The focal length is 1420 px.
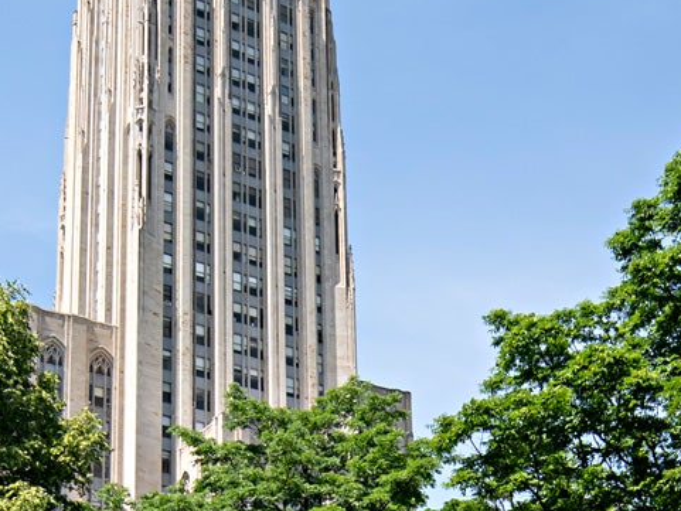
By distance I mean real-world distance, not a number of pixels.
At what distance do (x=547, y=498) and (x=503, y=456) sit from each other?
1.56 meters

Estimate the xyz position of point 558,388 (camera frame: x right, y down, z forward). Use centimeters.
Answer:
(385, 234, 2484)

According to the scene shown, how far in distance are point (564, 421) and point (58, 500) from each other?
8.56 m

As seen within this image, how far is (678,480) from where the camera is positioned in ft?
75.3

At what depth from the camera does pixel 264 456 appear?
37.9m

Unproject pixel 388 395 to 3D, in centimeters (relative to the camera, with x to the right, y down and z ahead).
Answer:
(143, 383, 3963)

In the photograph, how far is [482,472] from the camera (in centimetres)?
2684

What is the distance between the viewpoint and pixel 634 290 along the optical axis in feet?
82.9

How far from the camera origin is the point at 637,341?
81.8ft

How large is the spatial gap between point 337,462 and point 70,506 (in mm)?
11982

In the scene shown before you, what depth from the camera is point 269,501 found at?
36343 mm

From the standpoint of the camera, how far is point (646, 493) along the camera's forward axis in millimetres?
23780

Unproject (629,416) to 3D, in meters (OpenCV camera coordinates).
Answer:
(5.08, 2.85, 24.68)

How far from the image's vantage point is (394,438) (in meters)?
36.8

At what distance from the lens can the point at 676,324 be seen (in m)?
24.6
